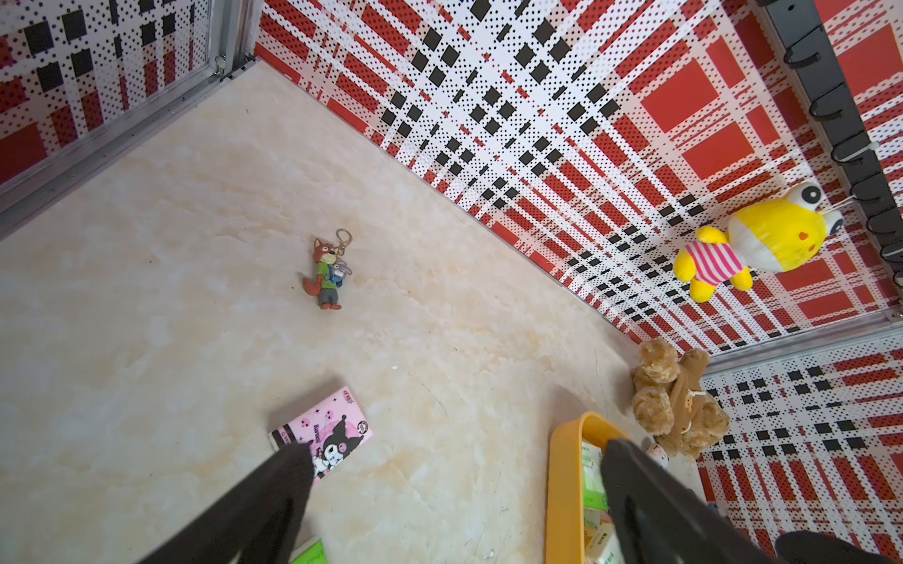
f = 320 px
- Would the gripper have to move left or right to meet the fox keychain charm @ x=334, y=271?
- left
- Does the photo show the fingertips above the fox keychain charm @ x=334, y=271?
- no
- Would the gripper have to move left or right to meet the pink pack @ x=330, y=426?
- left
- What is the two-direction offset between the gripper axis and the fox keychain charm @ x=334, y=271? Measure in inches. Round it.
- left 6 inches and down 3 inches
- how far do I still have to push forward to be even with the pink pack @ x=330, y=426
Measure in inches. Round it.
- 5 inches
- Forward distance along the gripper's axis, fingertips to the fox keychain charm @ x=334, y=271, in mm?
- 267 millimeters
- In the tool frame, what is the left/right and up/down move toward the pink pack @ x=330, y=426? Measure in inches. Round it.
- left 4 inches and down 6 inches
